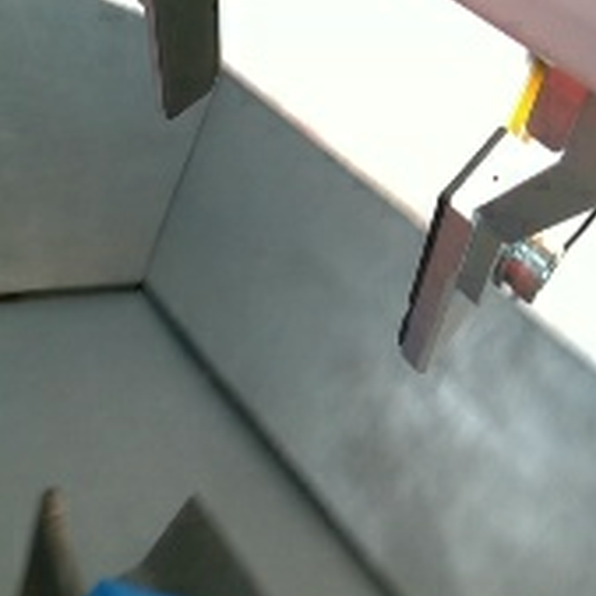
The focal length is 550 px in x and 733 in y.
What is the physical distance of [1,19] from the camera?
41.7 centimetres

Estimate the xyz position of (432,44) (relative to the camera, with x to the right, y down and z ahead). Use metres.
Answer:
(0.135, -0.193, 0.571)

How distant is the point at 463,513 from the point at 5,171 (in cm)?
38.7

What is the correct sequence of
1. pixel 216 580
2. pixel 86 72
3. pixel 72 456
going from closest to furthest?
pixel 216 580
pixel 72 456
pixel 86 72

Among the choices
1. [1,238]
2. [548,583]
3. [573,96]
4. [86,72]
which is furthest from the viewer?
[86,72]

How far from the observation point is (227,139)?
0.569 metres

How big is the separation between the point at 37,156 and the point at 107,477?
0.704ft

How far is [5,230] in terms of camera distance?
1.324 ft

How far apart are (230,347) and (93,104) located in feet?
0.669

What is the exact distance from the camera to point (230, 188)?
541 mm

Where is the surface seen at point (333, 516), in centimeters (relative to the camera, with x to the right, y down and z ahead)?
(2.5, 11.8, 39.9)

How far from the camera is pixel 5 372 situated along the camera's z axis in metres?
0.355

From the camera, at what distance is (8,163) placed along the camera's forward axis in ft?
1.347

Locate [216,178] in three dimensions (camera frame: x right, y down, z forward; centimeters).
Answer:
(-8.1, -9.0, 54.8)

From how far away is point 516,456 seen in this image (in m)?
0.404

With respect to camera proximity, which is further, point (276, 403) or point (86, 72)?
point (86, 72)

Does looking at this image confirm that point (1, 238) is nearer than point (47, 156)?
Yes

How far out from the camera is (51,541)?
20.7 cm

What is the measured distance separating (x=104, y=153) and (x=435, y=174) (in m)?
0.327

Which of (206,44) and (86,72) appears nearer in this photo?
(206,44)

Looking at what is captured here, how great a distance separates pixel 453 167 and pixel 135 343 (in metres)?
0.336

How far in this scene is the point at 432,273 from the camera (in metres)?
0.109

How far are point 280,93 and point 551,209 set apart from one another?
24.05 inches
